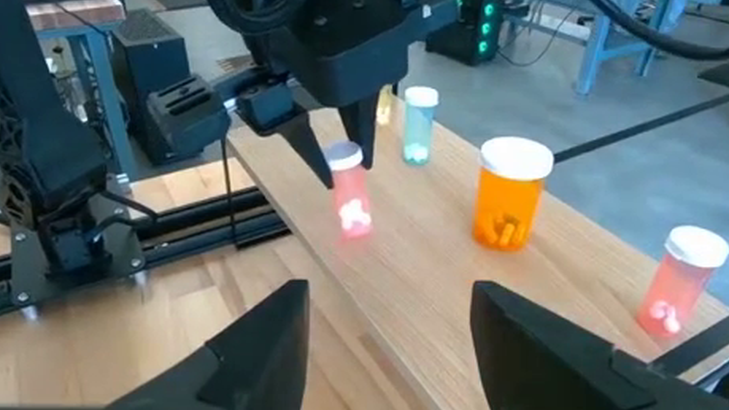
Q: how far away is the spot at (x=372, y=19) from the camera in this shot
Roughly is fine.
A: approx. 246 mm
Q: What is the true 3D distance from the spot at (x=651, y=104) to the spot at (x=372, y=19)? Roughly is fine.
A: approx. 3227 mm
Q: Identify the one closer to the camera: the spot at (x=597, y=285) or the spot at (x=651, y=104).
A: the spot at (x=597, y=285)
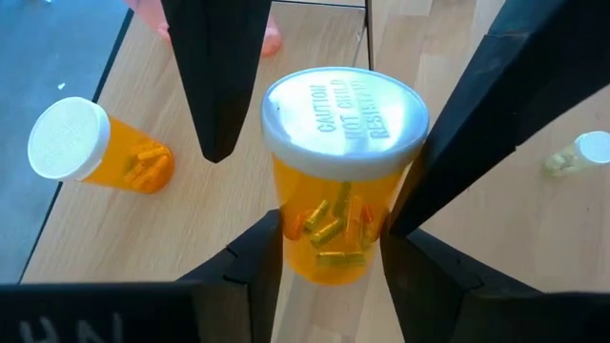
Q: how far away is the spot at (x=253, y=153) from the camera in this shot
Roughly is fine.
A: approx. 220 mm
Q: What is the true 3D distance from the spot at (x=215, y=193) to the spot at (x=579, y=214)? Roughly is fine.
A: approx. 328 mm
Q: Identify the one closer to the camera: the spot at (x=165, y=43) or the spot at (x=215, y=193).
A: the spot at (x=215, y=193)
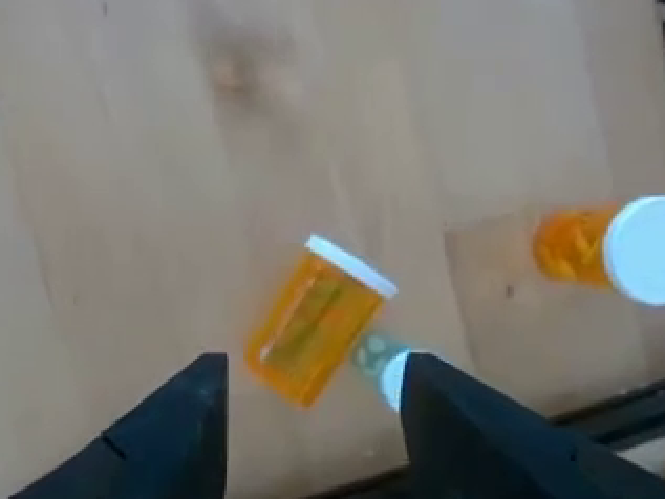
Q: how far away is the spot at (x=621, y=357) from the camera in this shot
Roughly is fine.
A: approx. 371 mm
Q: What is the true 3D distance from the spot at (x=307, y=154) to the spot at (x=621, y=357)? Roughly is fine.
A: approx. 196 mm
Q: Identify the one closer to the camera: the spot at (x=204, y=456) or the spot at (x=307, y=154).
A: the spot at (x=204, y=456)
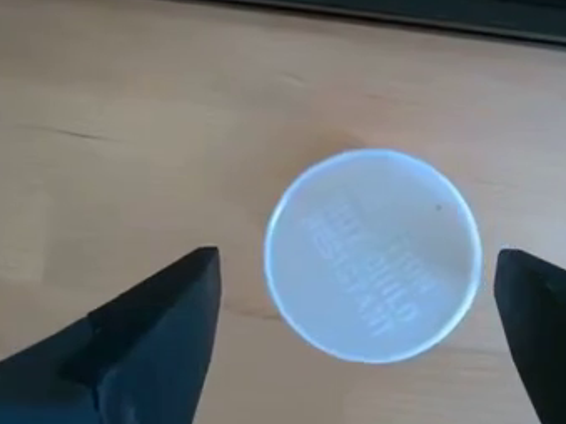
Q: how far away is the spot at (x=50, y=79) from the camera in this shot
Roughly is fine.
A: approx. 170 mm
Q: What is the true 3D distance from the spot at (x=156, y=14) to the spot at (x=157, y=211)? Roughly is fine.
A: approx. 60 mm
